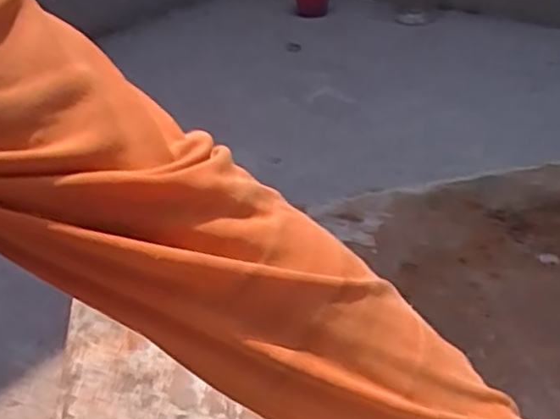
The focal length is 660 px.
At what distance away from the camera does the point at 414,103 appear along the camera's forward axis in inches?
38.87

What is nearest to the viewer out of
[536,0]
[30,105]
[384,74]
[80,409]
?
[30,105]

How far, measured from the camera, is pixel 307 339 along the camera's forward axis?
0.28 metres

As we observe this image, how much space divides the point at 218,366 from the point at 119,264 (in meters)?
0.06

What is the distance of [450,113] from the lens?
960 mm

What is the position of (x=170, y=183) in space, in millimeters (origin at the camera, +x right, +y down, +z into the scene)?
(-41, -10, 253)

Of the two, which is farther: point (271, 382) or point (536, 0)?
point (536, 0)

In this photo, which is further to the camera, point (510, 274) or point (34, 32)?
point (510, 274)

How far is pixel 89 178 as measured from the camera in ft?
0.79

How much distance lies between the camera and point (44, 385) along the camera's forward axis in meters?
0.59

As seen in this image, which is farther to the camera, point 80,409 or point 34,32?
point 80,409

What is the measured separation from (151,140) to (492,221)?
16.64 inches

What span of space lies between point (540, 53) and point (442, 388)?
0.90 m

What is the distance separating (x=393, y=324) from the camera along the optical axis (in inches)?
11.46

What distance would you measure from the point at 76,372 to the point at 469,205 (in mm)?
375

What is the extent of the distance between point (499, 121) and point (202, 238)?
2.519ft

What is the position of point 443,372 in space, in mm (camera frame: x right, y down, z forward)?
(74, 73, 298)

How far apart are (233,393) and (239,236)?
0.08 meters

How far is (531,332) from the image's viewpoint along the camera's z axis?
0.49m

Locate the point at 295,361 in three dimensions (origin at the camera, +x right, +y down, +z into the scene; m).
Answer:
(0.006, 0.062, 0.273)

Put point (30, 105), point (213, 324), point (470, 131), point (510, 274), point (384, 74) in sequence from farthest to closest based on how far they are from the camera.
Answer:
point (384, 74) → point (470, 131) → point (510, 274) → point (213, 324) → point (30, 105)

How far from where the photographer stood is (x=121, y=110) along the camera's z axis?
0.26 metres

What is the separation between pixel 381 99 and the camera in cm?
100.1
